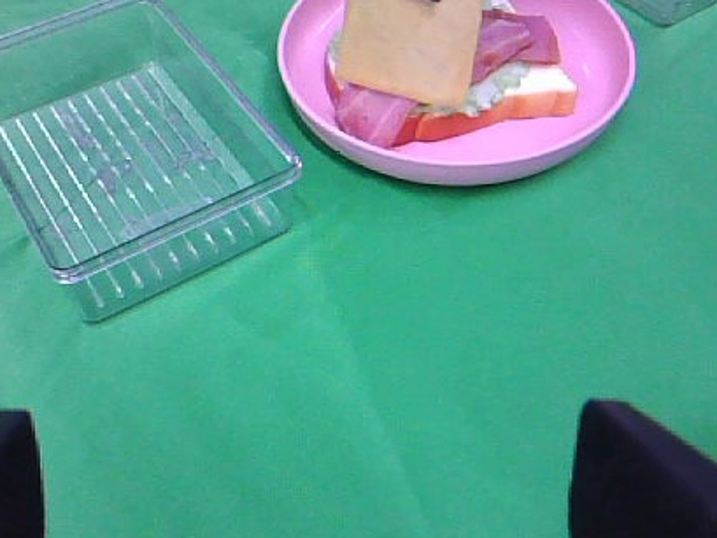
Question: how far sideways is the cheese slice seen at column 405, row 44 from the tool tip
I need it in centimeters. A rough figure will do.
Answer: 6 centimeters right

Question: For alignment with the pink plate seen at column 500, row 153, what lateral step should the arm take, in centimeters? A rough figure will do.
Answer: 12 centimeters right

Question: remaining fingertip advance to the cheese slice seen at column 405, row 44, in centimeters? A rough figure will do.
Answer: 38 centimeters

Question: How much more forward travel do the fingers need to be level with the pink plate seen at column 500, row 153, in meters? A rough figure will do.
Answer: 0.38 meters

